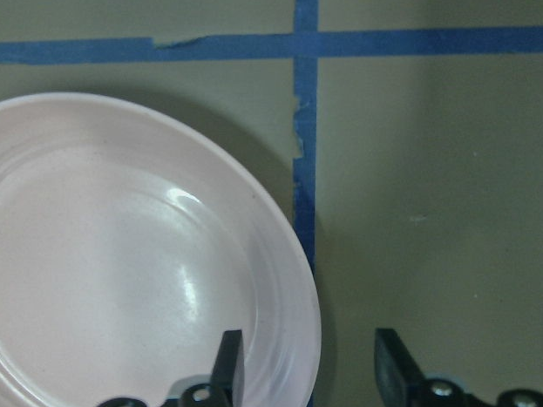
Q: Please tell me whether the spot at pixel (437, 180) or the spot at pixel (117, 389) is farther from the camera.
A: the spot at pixel (117, 389)
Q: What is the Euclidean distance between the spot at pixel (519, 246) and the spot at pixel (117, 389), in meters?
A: about 0.214 m
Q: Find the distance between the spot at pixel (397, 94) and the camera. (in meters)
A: about 0.168 m
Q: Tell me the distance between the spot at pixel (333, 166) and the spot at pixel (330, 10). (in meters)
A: about 0.063 m
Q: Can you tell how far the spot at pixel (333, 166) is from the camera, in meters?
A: about 0.178 m
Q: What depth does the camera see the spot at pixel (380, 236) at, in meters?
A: about 0.184 m
